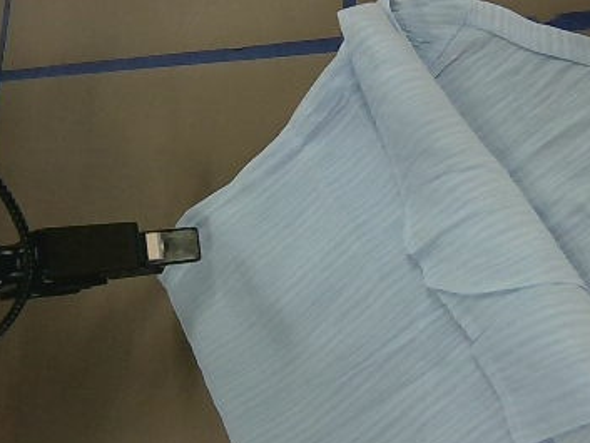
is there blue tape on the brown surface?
Yes, there are strips of blue tape on it.

What's the depth of the point at <261, 303> in this frame?
That's 0.499 m.

I'd like the distance from the camera to the point at <398, 132>.
Around 0.422 m.

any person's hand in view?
No, there's no person's hand in view.

So how far away from us is the point at <208, 335> in this picture?
Approximately 0.522 m.

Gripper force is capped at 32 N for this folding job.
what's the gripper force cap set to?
32 N

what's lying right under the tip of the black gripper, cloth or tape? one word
Cloth

How far back from the lens is the shirt at <554, 311>?
The camera is 0.370 m from the shirt at <554, 311>.

